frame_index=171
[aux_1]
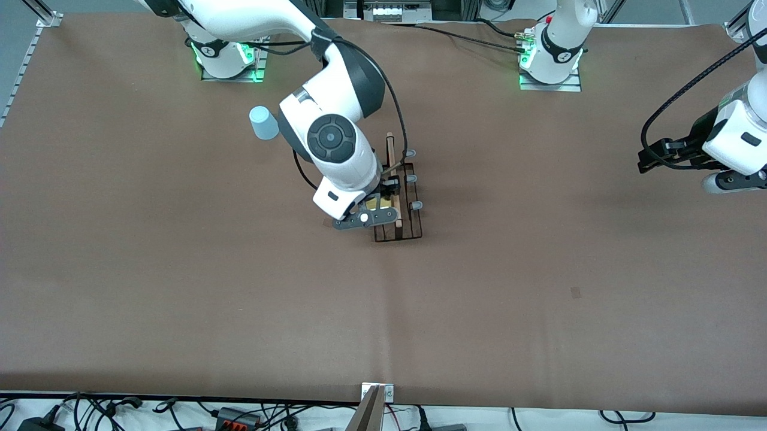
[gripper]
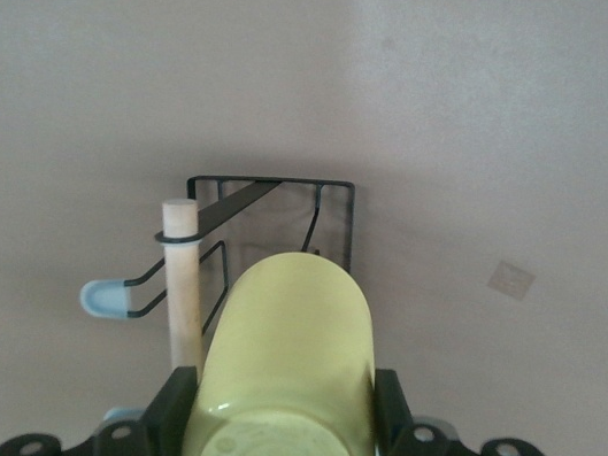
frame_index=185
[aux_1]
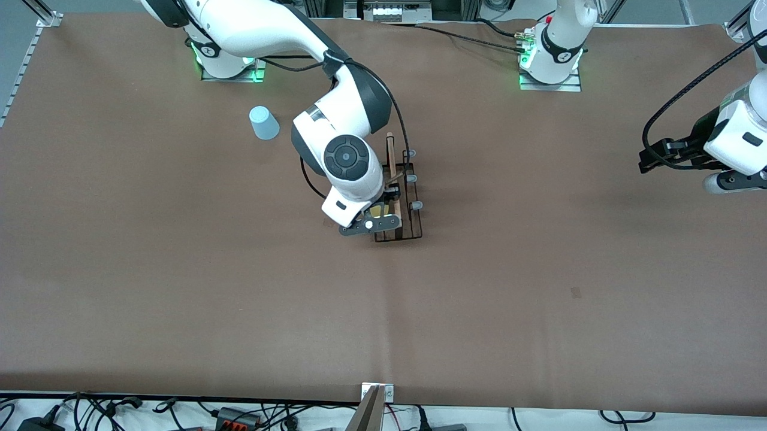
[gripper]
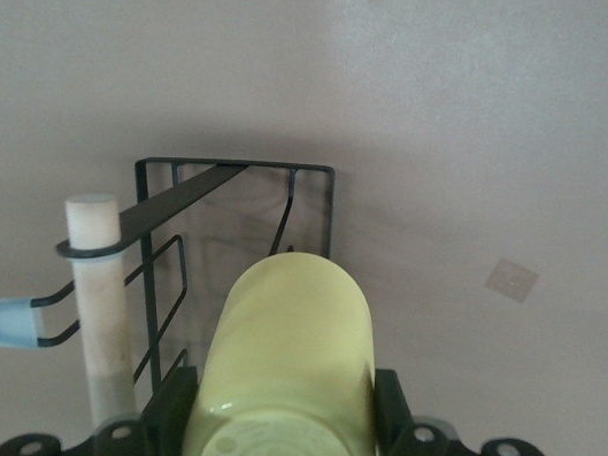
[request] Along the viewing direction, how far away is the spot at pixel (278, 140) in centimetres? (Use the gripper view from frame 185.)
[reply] Around 28.9 cm
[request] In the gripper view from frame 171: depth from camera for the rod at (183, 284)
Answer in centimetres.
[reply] Around 19.1 cm
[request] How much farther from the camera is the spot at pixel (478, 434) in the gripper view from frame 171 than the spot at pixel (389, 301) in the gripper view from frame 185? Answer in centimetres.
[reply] 6.2 cm
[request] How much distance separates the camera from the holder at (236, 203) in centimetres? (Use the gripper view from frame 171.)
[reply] Around 25.7 cm
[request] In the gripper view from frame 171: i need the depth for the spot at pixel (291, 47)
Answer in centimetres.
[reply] Around 32.6 cm
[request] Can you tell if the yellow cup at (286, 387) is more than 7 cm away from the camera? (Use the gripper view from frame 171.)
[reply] Yes
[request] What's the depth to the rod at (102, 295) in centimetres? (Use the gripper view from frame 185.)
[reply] Around 13.6 cm
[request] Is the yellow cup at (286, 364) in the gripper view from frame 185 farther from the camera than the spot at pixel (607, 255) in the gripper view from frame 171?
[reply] No
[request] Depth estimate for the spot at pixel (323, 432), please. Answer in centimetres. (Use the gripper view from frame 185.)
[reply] Around 11.7 cm
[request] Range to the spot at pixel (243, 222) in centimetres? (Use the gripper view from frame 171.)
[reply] Around 36.3 cm
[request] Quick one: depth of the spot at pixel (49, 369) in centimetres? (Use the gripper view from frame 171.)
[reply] Around 42.9 cm
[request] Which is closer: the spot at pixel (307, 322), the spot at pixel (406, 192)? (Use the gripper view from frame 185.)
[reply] The spot at pixel (307, 322)
